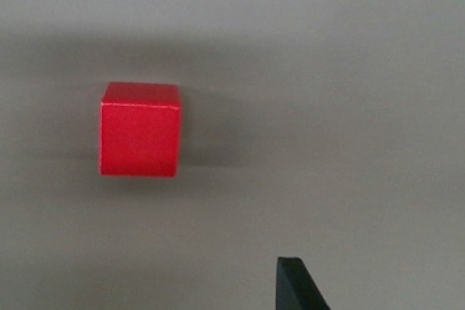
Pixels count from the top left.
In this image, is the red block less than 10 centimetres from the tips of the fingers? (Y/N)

N

